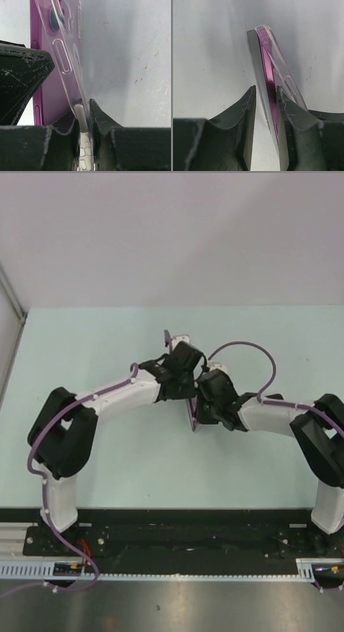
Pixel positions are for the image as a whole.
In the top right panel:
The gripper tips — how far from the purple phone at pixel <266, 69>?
Approximately 0.020 meters.
